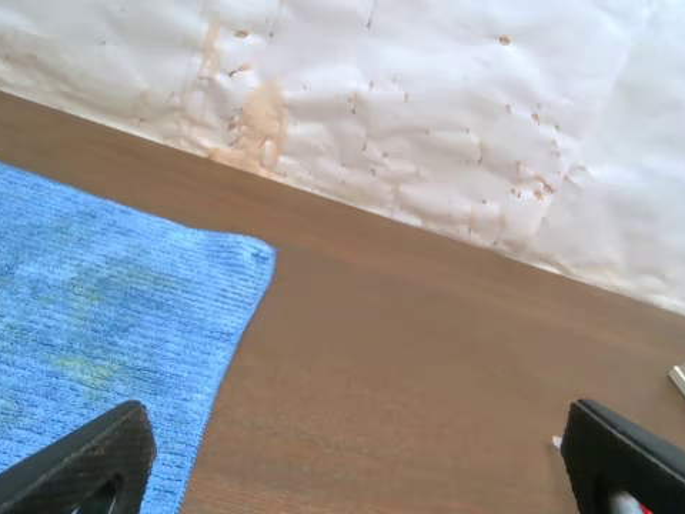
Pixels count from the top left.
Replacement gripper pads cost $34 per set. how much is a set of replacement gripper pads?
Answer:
$34 per set
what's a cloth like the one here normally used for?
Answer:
wiping and cleaning surfaces
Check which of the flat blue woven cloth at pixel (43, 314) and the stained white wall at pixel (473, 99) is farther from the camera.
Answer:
That would be the stained white wall.
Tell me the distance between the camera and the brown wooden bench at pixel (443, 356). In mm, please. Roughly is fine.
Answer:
406 mm, roughly.
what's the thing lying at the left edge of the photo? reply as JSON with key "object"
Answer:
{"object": "blue cloth"}
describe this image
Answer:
A ribbed blue cloth with faint yellowish stains lies on a brown wood surface in front of a wrinkled, brown-spotted white sheet or wall, with dark gripper fingers at the bottom corners.
